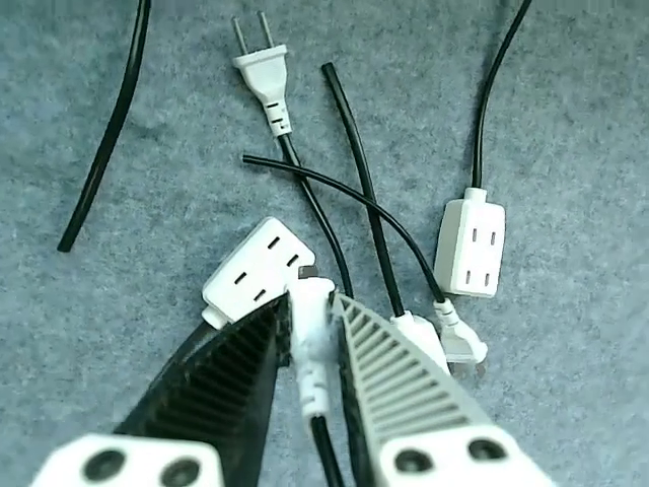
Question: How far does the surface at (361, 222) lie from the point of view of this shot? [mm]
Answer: ~241 millimetres

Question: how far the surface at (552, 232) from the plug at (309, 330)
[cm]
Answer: ~20.9 centimetres

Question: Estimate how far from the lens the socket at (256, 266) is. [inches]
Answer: ~8.2 inches

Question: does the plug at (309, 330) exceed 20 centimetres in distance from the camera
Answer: no

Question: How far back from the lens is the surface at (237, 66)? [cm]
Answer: ~20.7 centimetres

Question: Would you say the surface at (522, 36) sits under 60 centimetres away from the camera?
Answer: yes

